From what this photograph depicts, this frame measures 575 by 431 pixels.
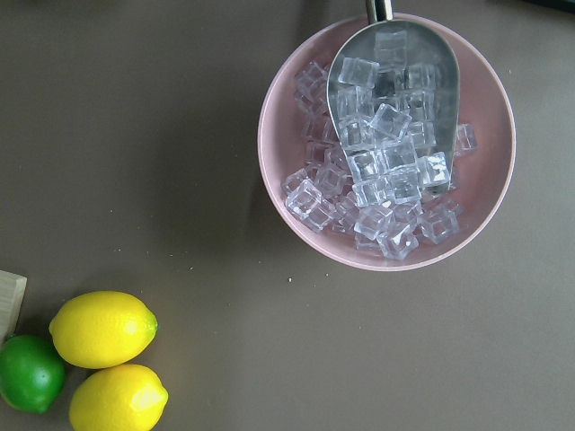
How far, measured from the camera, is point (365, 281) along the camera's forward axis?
0.414 metres

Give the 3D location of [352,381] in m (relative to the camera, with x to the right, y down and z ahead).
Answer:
(0.064, 0.166, 0.412)

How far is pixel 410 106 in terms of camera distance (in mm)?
328

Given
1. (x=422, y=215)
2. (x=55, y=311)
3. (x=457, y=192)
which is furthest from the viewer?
(x=55, y=311)

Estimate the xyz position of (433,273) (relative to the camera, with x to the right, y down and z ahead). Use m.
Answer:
(0.145, 0.059, 0.415)

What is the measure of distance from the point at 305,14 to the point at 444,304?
32.2 cm

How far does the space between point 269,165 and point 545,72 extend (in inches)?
12.07

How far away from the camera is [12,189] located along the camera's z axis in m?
0.411

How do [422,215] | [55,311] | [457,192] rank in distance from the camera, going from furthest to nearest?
[55,311], [457,192], [422,215]

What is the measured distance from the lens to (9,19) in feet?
1.352

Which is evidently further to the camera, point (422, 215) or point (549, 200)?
point (549, 200)

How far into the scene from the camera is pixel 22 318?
1.342ft

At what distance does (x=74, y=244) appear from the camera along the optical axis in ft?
1.348

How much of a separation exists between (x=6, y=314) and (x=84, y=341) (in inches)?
4.27

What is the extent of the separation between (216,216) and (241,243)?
3.7 cm

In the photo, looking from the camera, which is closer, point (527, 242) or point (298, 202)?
point (298, 202)

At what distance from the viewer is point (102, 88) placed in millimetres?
413

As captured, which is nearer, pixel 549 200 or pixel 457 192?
pixel 457 192

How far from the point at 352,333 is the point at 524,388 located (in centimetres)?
18.1

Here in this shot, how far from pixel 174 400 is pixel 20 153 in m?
0.288

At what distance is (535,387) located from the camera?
1.360 ft

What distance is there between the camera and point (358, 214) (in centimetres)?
34.6

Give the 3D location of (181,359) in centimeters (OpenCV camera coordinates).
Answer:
(-10.6, 14.4, 41.1)
